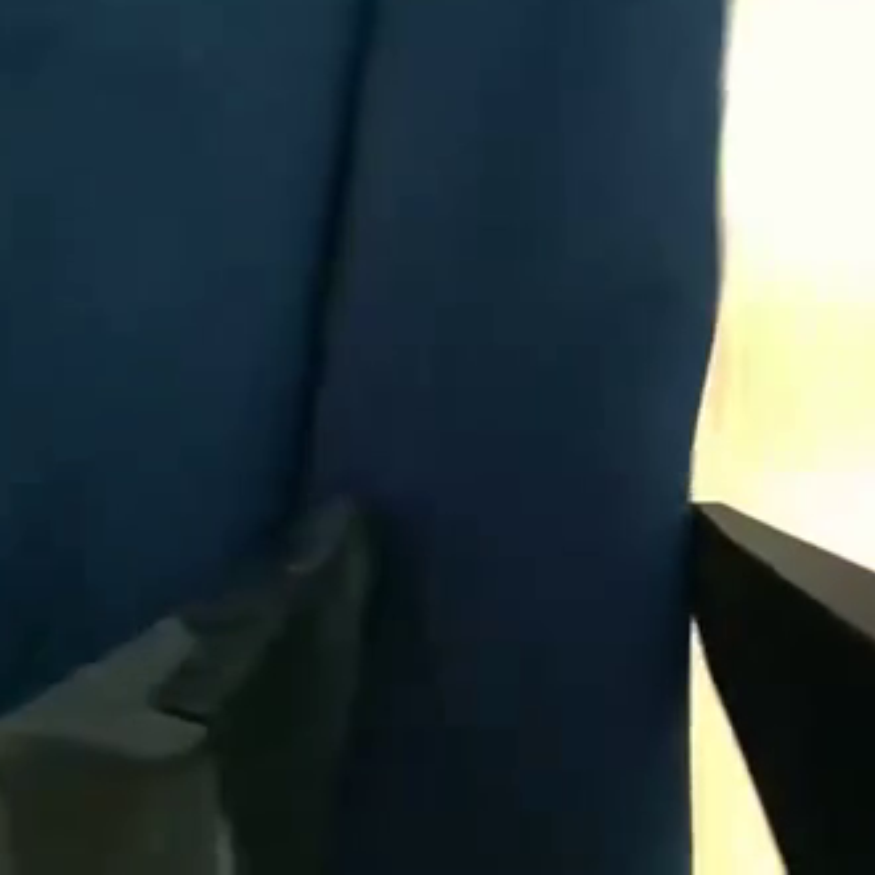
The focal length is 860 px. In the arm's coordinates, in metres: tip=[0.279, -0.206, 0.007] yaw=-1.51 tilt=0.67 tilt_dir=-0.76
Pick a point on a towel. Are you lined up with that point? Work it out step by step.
Towel: at (528, 452)
Where the gripper would land if lowered straight down: (521, 559)
Error right in the picture ≈ 0.000 m
Error up in the picture ≈ 0.014 m
Picture right, in the arm's axes = (cos(yaw), sin(yaw)) = (cos(-1.51), sin(-1.51)) = (0.061, -0.998)
Picture up, in the arm's axes = (-sin(yaw), cos(yaw)) = (0.998, 0.061)
Move = error right × picture right + error up × picture up = 0.000 × (0.061, -0.998) + 0.014 × (0.998, 0.061) = (0.014, 0.001) m
Target = tip + move = (0.279, -0.206) + (0.014, 0.001) = (0.293, -0.205) m
Distance to move = √(0.014² + 0.001²) = 0.014 m
Lined up (within 0.02 m)? 0.014 < 0.02, so yes
